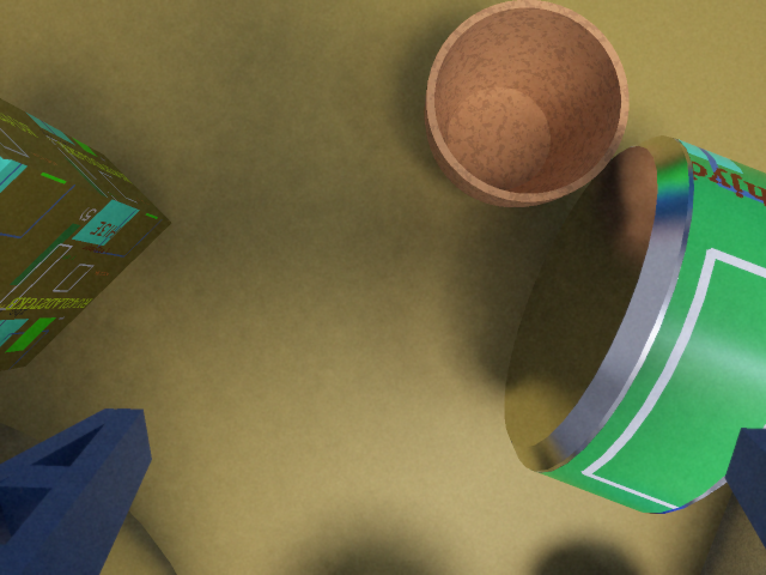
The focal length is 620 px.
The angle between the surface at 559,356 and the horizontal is 90 degrees.
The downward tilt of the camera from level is 88 degrees.
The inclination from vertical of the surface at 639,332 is 44 degrees.
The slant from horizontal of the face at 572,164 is 77 degrees.
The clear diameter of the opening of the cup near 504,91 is 4.7 centimetres.
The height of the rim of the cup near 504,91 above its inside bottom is 3.6 centimetres.
